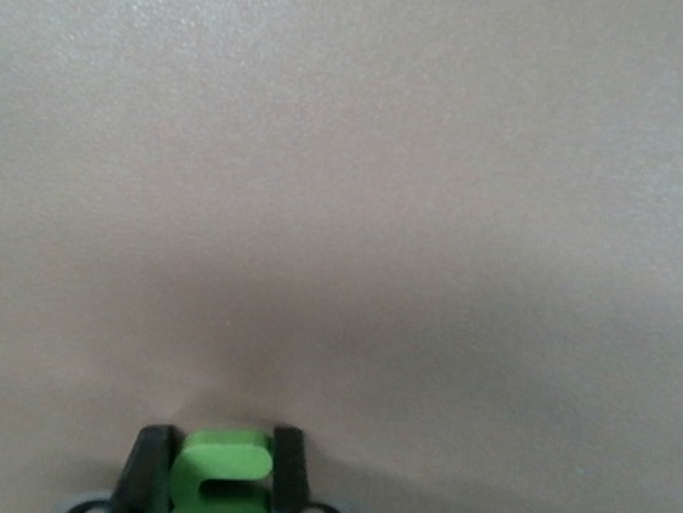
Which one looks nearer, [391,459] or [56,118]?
[56,118]

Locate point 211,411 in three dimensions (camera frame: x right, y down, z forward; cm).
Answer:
(-3.1, 3.7, 15.6)

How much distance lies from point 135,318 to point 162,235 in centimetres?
2.1

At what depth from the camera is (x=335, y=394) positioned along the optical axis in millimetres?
158

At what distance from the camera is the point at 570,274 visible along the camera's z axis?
0.158 m

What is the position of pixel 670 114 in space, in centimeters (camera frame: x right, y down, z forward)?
(7.3, -3.2, 15.4)

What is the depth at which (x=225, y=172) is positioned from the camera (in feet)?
0.481

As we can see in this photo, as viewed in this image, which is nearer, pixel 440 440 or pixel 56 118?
pixel 56 118

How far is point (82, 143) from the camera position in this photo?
143 mm

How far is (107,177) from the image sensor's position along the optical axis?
14.4cm

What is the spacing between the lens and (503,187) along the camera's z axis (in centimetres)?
15.3

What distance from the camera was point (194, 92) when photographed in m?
0.143

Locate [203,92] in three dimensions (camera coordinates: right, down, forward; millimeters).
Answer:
(-31, -37, 143)

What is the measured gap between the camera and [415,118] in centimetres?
14.9

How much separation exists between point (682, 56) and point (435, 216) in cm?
6.4

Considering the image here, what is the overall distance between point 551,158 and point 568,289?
0.031 m

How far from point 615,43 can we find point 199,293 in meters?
0.108

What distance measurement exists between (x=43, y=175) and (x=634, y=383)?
0.479ft

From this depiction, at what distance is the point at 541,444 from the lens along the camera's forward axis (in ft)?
0.539

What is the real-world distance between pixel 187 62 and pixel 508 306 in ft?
0.302
